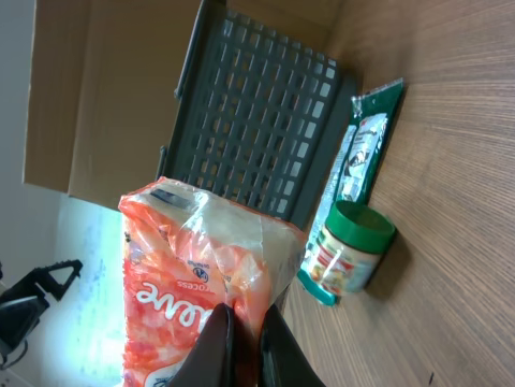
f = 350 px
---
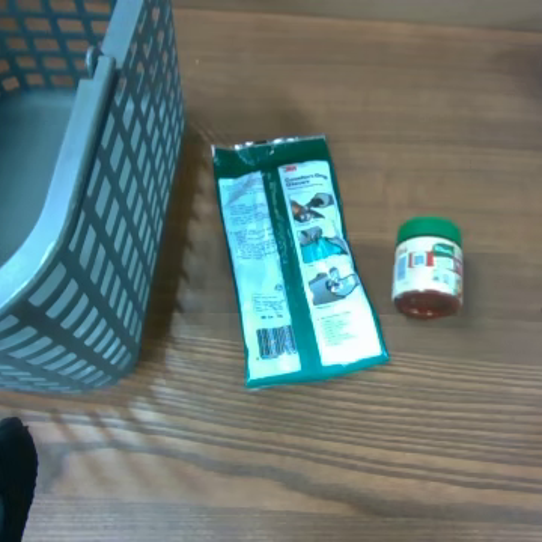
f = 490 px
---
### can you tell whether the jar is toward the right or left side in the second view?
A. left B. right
B. right

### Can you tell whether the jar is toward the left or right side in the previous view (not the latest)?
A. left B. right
B. right

